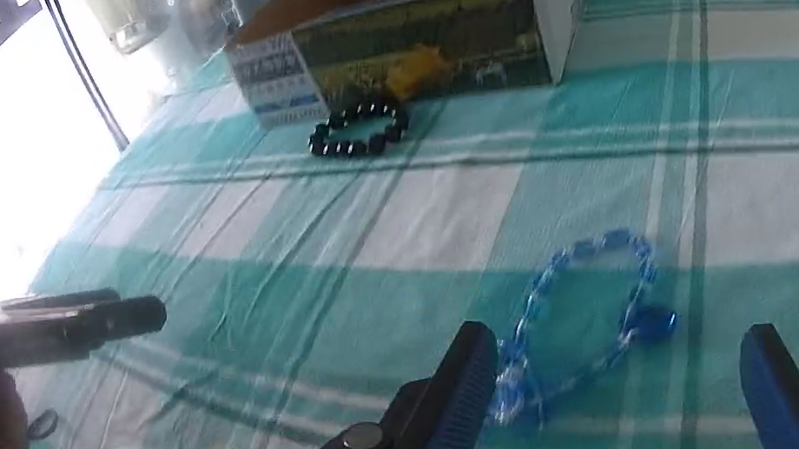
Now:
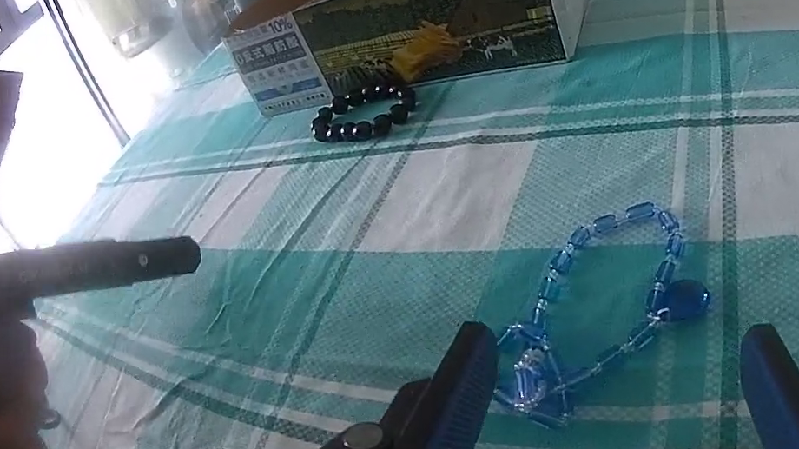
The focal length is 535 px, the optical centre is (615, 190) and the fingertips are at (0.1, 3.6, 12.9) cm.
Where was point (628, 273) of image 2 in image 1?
[602, 295]
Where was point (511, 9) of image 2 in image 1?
[501, 35]
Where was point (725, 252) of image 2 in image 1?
[693, 278]
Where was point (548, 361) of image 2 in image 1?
[527, 376]
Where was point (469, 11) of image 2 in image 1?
[460, 36]
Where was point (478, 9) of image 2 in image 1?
[469, 33]
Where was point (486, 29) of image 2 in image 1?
[477, 54]
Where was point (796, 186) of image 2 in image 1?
[764, 215]
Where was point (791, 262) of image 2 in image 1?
[755, 289]
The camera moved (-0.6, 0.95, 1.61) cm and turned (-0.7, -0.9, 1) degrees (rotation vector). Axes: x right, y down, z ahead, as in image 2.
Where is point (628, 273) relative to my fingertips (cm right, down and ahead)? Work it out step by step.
In image 1: (602, 295)
Lens distortion: small
Corrected for the turn = (602, 295) rotated by (0.7, 0.9, -1) degrees = (612, 288)
Shift in x = 612 − 628 = -16 px
Pixels from centre = 612 − 615 = -3 px
Depth = (focal length × move right − pixels from centre × move ahead) ÷ shift = (535 × (-0.6) − (-3) × 1.61) ÷ (-16) = (-321 − (-4.83)) ÷ (-16) = -316.17 ÷ (-16) = 19.8 cm
Right of the camera = (x − centre x) × depth ÷ focal length = (628 − 615) × 19.8 ÷ 535 = 0.5 cm
Down from the camera = (y − centre y) × depth ÷ focal length = (273 − 190) × 19.8 ÷ 535 = 3.1 cm
Offset = (right, down, depth) − fingertips = (0.5, 3.1, 19.8) − (0.1, 3.6, 12.9) = (0.4, -0.5, 6.9) cm
Between the fingers? no
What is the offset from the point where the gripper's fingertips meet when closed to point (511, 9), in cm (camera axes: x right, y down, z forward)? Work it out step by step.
In image 1: (501, 35)
Lens distortion: too large to triangulate
Depth by eye ≈ 30.9 cm
Right of the camera ≈ -6.3 cm
Down from the camera ≈ -11.0 cm
Offset = (right, down, depth) − fingertips = (-6.3, -11.0, 30.9) − (0.1, 3.6, 12.9) = (-6.4, -14.6, 18.0) cm
Between the fingers? no
